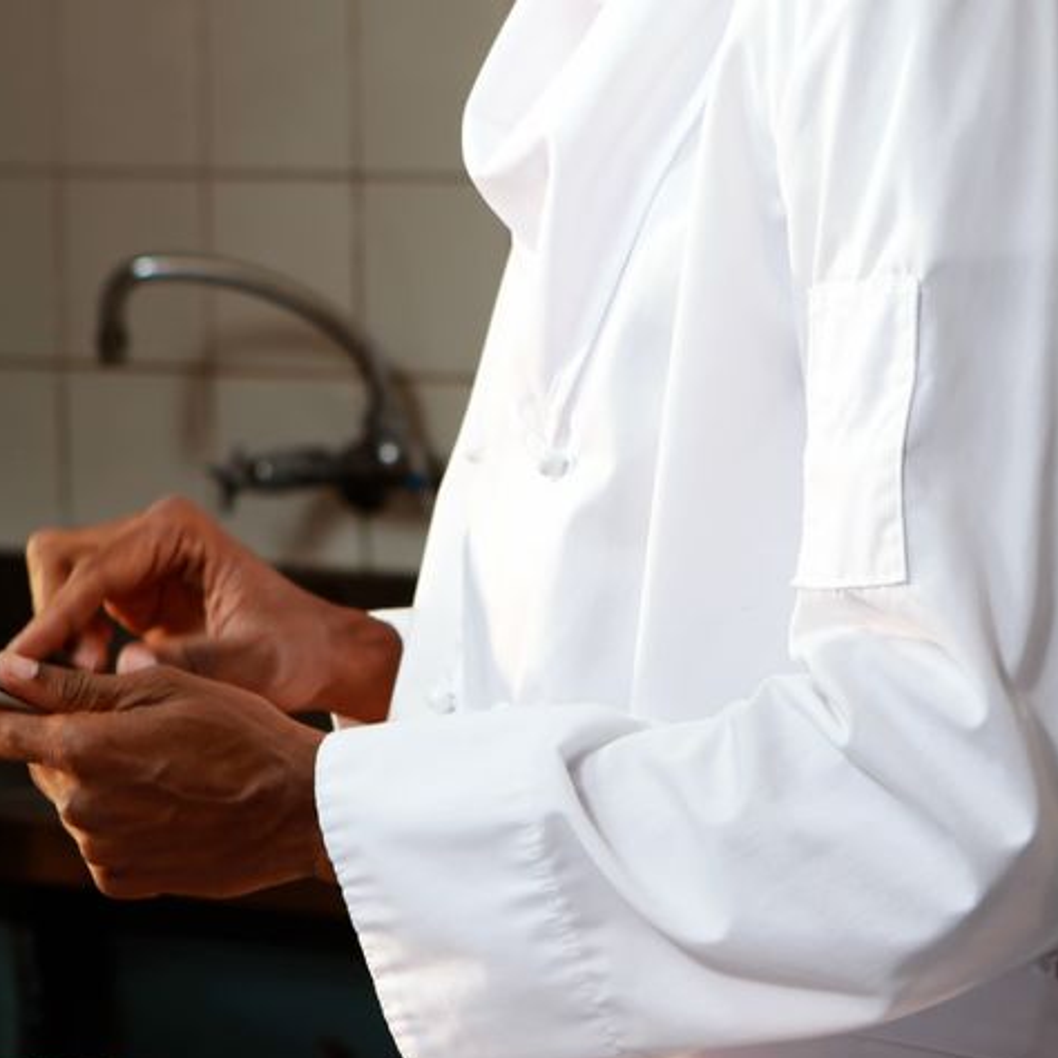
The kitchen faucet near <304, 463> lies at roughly 10.9 ft from the camera.
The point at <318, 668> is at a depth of 7.3 ft.
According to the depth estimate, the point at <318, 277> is 11.1 ft from the camera.
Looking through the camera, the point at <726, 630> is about 6.5 ft away.
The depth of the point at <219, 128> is 11.2 ft.
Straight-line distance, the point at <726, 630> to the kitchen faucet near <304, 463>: 4.5 ft.
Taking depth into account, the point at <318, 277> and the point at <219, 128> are 0.5 ft apart.
